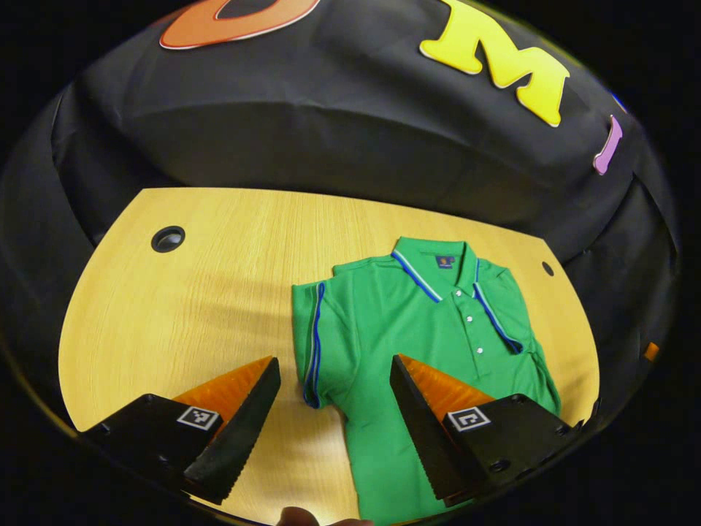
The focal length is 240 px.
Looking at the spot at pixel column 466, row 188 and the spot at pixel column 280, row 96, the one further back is the spot at pixel column 466, row 188.
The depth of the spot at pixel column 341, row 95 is 27.0 cm.
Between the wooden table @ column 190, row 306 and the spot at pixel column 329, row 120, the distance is 36.4 cm.
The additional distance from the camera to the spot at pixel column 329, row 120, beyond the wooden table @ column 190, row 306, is 7.7 cm.
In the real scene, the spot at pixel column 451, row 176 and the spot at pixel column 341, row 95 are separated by 27.5 cm, point to point.
